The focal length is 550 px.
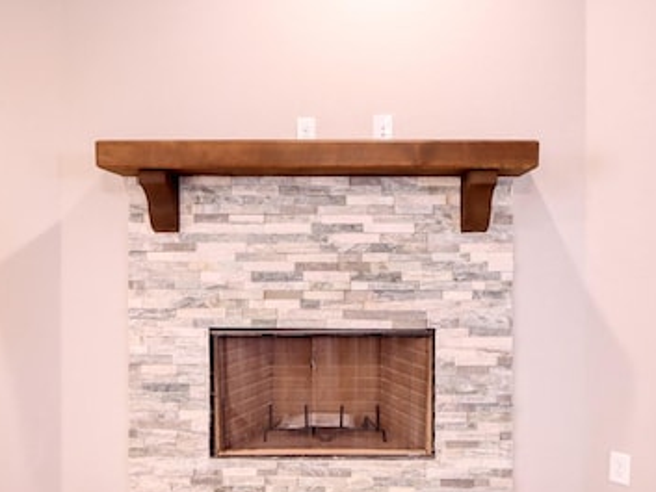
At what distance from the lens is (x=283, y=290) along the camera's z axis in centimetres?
204

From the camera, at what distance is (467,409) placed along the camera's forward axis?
199 centimetres

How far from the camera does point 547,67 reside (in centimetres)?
201

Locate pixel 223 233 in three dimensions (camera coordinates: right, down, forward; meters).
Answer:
(-0.38, -0.05, 2.05)

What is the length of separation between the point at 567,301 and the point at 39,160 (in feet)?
6.65

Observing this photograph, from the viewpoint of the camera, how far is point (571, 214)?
2.00m

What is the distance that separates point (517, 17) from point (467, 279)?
0.98 meters

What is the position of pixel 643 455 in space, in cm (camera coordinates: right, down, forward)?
(111, 74, 186)

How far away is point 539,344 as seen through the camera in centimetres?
200

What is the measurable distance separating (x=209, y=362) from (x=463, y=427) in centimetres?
97

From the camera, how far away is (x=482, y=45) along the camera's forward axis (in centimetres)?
202

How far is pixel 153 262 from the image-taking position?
207cm

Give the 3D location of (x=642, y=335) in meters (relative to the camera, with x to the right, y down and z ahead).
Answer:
(1.10, 0.31, 1.88)

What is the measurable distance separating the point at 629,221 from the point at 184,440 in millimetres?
1794

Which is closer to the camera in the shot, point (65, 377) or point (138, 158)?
point (138, 158)

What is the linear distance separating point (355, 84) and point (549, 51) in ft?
2.37

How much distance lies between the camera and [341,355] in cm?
216

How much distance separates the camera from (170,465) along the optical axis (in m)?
2.04

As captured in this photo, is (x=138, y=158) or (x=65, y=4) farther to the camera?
(x=65, y=4)

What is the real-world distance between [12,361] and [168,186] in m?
0.86
